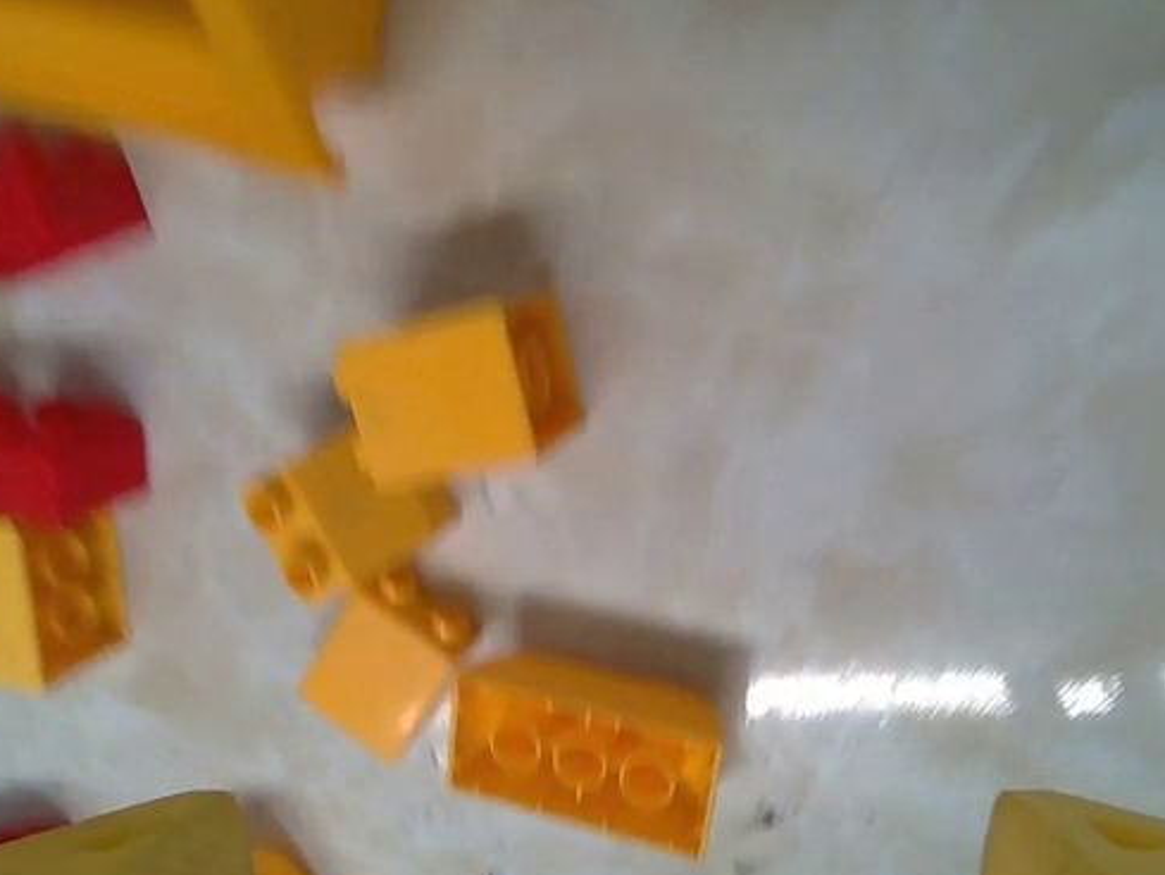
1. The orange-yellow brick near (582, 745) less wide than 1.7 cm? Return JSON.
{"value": false}
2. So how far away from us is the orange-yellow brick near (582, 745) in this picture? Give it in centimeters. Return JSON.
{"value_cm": 21.8}
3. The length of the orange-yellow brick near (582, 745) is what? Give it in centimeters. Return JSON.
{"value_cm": 6.3}
